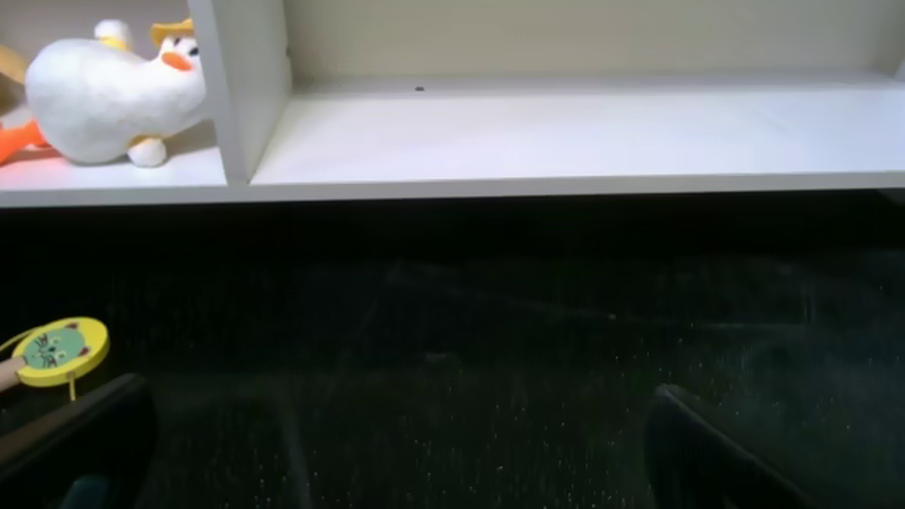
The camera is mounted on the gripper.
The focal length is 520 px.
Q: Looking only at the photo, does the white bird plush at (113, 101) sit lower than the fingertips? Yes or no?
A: no
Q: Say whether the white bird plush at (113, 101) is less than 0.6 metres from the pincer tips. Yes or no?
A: yes
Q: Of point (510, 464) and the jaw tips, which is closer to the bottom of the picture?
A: point (510, 464)
